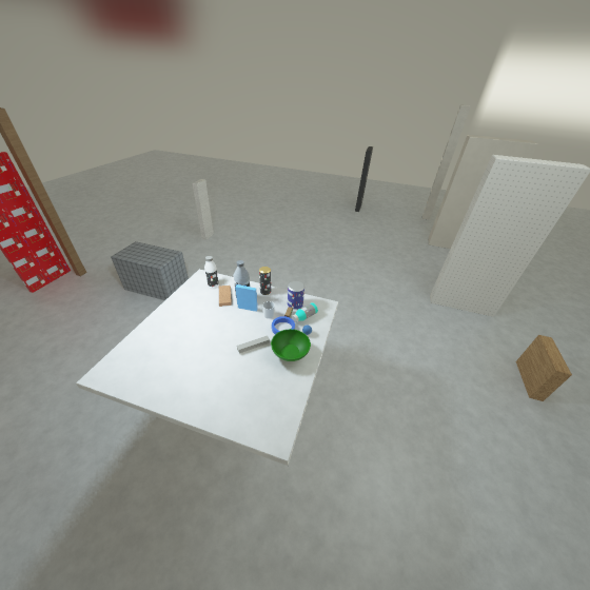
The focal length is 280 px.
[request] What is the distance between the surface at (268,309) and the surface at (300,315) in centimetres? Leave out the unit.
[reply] 14.0
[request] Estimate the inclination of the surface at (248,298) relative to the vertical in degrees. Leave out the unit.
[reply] 0
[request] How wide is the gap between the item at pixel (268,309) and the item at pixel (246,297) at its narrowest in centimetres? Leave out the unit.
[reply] 3.3
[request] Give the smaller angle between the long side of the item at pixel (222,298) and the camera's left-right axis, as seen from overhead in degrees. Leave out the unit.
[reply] 78
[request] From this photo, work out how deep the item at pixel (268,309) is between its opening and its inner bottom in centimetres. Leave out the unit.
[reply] 5.5
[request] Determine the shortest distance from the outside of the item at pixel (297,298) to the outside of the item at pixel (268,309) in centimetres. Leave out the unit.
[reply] 7.7
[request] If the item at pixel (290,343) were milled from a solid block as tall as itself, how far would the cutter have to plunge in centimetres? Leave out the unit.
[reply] 4.6
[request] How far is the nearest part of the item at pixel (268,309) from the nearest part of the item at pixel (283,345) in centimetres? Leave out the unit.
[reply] 12.6
